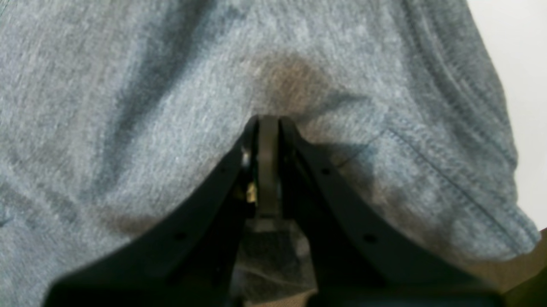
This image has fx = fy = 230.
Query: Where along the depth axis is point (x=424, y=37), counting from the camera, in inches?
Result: 3.8
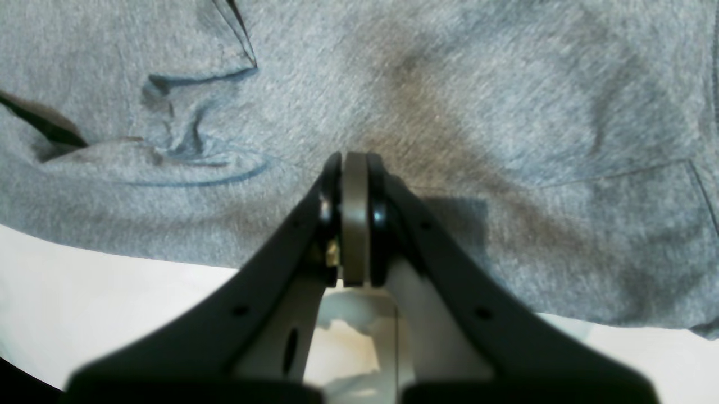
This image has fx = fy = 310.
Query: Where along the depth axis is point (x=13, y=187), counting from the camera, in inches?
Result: 8.3
